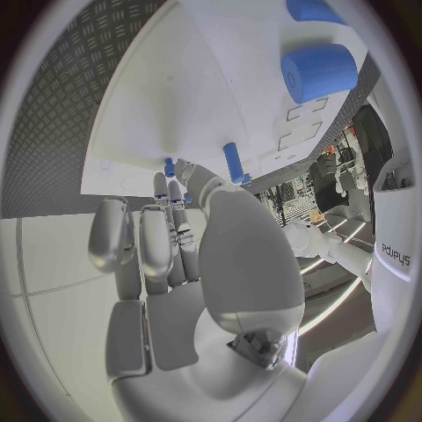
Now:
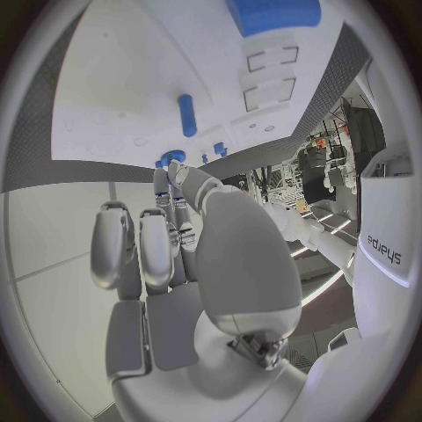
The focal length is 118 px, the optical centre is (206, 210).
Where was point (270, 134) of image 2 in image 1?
[290, 160]
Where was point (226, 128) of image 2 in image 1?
[255, 162]
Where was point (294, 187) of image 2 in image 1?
[306, 197]
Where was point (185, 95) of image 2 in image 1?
[230, 143]
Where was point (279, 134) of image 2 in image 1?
[297, 158]
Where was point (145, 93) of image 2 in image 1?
[194, 140]
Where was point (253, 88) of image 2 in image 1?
[288, 134]
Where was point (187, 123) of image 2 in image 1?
[235, 170]
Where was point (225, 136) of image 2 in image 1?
[251, 168]
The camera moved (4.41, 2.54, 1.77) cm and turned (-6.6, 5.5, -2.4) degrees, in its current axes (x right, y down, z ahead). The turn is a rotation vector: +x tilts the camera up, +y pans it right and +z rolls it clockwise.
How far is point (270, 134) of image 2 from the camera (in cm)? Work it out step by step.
Match in image 1: (290, 160)
Lens distortion: too large to triangulate
Depth by eye: about 25.3 cm
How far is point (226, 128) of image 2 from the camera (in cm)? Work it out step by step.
Match in image 1: (255, 162)
Lens distortion: too large to triangulate
Depth by eye: about 20.3 cm
